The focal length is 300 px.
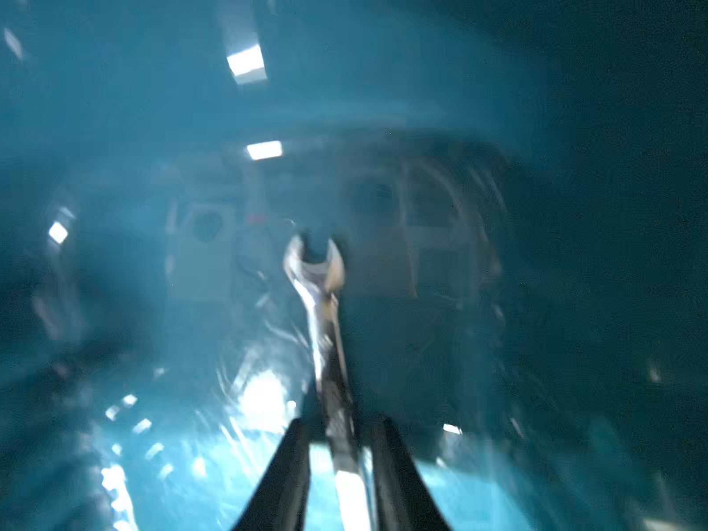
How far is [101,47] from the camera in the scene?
0.065 m

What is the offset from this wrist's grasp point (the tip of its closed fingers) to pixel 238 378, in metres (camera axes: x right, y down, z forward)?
(-0.029, -0.018, -0.007)

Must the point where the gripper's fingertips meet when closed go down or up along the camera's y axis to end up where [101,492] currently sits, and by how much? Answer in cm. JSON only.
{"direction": "down", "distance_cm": 2.3}

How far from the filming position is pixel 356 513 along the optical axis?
3.63 inches

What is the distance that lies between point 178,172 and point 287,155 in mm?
29

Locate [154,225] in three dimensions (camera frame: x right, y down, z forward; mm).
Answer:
(-55, -10, 78)

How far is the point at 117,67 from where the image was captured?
6.6 centimetres

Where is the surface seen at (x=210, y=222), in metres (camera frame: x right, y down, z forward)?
(-0.039, -0.011, 0.078)

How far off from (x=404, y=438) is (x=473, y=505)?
1.16 inches

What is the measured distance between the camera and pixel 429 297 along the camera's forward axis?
83 millimetres

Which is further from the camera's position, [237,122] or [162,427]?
[162,427]

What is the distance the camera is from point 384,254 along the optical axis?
0.265 feet

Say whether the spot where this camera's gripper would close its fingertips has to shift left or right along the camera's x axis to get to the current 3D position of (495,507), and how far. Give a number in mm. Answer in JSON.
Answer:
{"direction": "right", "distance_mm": 48}

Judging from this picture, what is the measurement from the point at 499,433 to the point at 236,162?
0.333 feet

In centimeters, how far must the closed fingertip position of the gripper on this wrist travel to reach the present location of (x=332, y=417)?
1.2

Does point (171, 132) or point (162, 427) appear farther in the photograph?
point (162, 427)

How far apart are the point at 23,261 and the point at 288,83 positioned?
88 millimetres

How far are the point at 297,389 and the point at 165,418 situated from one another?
4.5cm

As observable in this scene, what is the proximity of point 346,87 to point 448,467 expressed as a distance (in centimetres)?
10.2

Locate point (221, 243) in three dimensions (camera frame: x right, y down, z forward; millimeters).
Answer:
(-37, -6, 80)

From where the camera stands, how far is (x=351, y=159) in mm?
75

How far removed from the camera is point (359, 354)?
0.086 m

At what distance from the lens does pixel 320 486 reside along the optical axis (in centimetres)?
9.2

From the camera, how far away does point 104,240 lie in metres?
0.078
